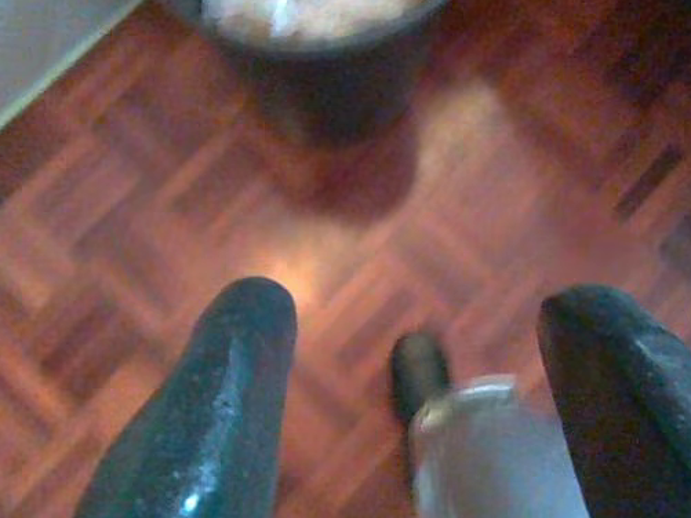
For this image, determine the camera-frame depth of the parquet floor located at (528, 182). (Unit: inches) Approx. 26.4 inches.
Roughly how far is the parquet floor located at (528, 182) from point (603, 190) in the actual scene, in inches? Approx. 3.6 inches.
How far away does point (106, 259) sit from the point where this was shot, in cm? Approx. 66.3 centimeters.
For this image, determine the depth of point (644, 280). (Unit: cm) Approx. 64.4 centimeters.
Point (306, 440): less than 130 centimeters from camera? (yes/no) Yes.
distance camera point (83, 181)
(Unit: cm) Approx. 68.0 centimeters.
